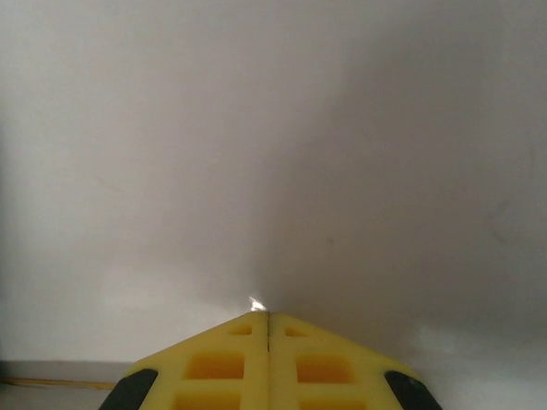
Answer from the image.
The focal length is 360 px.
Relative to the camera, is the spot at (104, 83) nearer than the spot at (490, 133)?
no
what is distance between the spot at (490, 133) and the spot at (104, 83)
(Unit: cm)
8.7 cm
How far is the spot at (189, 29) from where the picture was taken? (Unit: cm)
7.8 cm
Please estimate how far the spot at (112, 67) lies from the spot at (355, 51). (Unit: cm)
5.8 cm
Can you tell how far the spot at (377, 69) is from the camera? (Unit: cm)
7.0 cm
